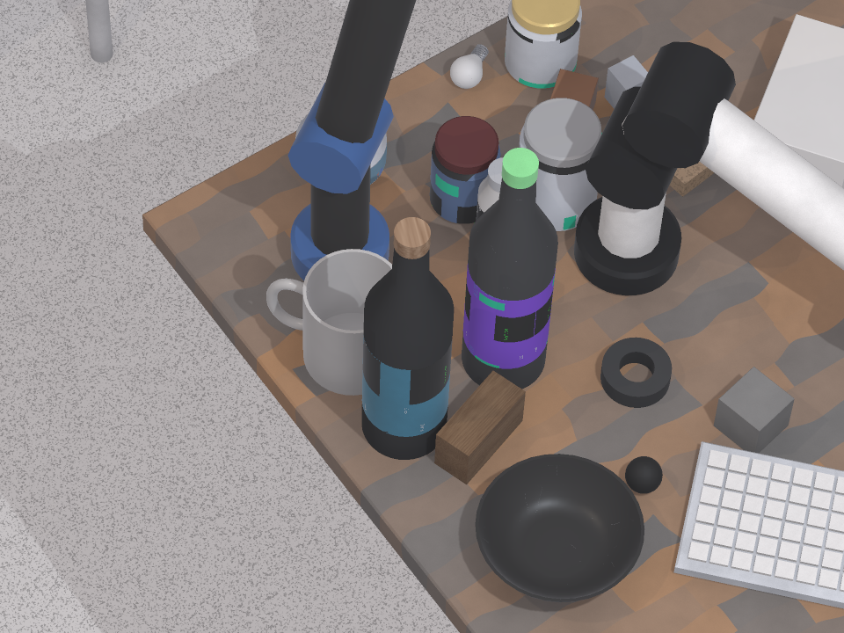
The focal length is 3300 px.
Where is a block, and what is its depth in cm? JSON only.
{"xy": [479, 427], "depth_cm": 287.8}
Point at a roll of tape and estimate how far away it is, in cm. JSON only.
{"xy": [635, 389], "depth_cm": 293.9}
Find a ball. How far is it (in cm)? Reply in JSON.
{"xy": [643, 475], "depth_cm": 287.8}
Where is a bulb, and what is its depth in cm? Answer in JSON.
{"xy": [469, 68], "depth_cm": 311.6}
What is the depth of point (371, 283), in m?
2.947
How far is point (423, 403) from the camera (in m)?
2.841
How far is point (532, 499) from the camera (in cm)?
288.5
